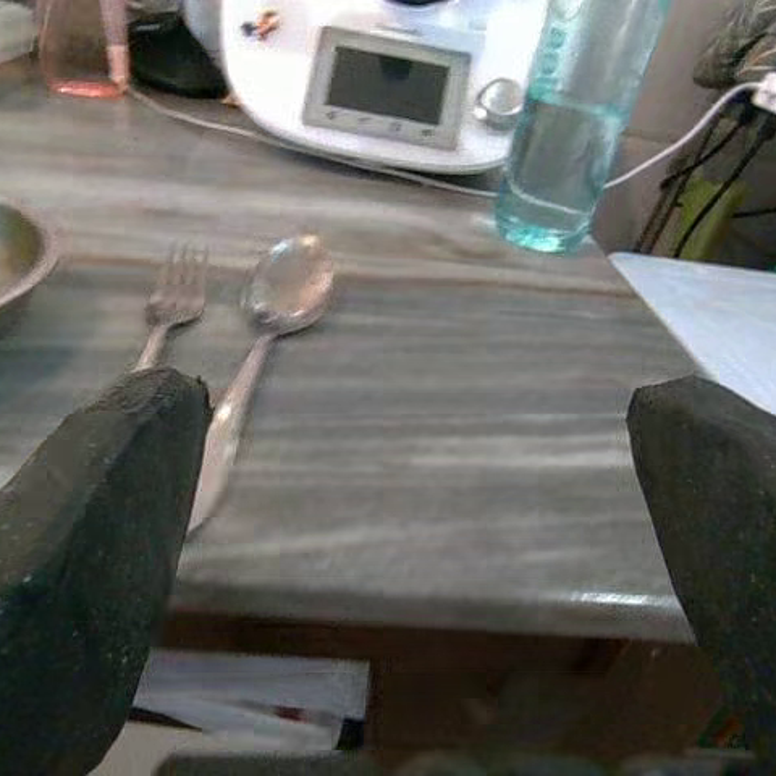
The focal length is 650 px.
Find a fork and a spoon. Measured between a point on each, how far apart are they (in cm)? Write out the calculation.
Fork: pixel (177, 303), depth ≈ 30.0 cm
Spoon: pixel (288, 291), depth ≈ 30.3 cm
Difference across the image ≈ 5.1 cm
Depth difference = 30.3 - 30.0 = 0.3 cm
Straight-line distance = sqrt(difference across the image^2 + depth difference^2) = sqrt(5.1^2 + 0.3^2) = 5.1 cm
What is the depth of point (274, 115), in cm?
50.2
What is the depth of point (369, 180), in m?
0.514
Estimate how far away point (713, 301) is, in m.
0.433
